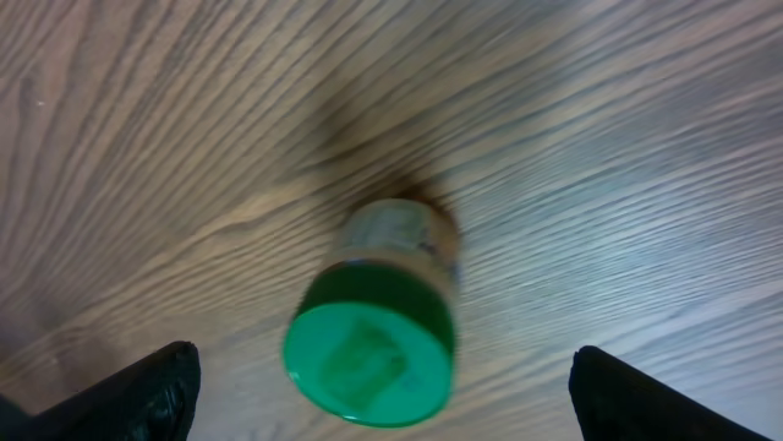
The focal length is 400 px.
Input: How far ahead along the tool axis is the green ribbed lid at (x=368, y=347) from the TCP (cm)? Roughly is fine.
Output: 4 cm
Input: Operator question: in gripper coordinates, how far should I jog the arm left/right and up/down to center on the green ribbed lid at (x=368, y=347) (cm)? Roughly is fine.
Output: Left: 1 cm, down: 3 cm
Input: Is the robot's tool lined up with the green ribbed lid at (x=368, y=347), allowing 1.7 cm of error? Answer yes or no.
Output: No
